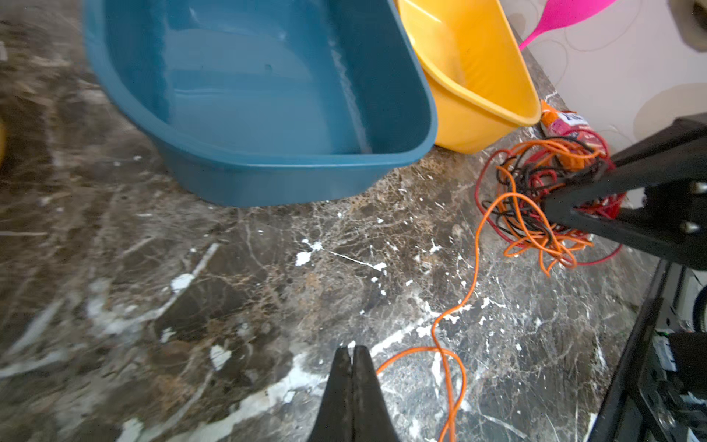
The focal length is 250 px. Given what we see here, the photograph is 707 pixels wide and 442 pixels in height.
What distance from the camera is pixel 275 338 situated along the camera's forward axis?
133mm

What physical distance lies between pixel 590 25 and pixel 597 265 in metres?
0.460

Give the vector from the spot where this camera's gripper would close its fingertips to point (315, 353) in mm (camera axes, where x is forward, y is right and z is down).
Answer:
(45, -19, 19)

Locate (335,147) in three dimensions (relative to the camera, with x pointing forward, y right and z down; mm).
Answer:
(192, -12, -53)

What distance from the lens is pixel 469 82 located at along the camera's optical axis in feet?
1.020

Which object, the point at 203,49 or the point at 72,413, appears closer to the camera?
the point at 72,413

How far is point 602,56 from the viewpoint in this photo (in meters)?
0.472

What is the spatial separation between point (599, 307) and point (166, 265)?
1.349ft

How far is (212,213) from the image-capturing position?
14.2 cm

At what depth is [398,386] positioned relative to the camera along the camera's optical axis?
0.152m

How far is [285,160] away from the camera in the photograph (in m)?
0.097

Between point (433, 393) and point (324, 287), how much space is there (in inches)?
3.79

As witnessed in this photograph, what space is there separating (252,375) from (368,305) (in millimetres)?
75

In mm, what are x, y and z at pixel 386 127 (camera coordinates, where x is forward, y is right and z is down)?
(188, 27, -66)

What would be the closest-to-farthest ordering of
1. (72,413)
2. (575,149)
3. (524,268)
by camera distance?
(72,413)
(575,149)
(524,268)

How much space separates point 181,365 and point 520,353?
240 millimetres

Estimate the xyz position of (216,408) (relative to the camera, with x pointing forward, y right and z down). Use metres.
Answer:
(0.114, -0.062, 0.081)

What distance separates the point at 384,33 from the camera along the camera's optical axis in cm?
18.3

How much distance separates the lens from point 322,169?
0.345ft

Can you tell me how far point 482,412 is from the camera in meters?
0.171

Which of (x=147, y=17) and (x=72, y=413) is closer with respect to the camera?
(x=72, y=413)

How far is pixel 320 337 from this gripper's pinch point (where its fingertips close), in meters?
0.053

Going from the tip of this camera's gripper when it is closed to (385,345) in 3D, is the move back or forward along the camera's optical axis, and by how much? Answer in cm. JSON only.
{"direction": "forward", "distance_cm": 6.4}

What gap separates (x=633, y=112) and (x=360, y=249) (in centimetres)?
63.1

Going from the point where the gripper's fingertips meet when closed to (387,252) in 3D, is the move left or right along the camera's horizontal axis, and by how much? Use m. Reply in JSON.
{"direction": "right", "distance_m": 0.028}

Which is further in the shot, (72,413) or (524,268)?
(524,268)

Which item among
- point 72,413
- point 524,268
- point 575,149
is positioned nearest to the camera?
point 72,413
